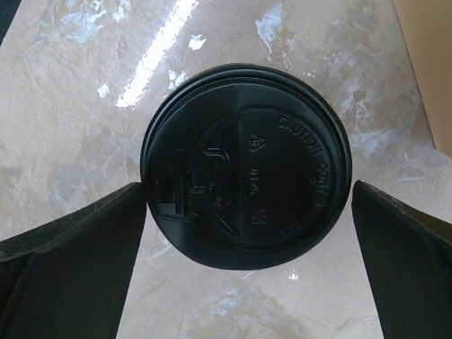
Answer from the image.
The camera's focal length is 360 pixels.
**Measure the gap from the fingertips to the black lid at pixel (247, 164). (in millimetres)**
17 millimetres.

